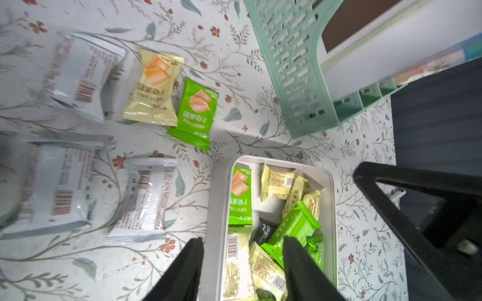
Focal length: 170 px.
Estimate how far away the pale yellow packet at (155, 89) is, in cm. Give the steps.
Physical size ≈ 8.1 cm
Opposite edges: (149, 123), (162, 53)
Size in the image = √((162 - 149)² + (123 - 53)²) = 71 px
Distance from the camera = focal length · physical size / size in the image = 170 · 8.1 / 71 = 19.4 cm
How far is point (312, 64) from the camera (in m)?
0.241
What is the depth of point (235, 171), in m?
0.230
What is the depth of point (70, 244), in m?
0.157
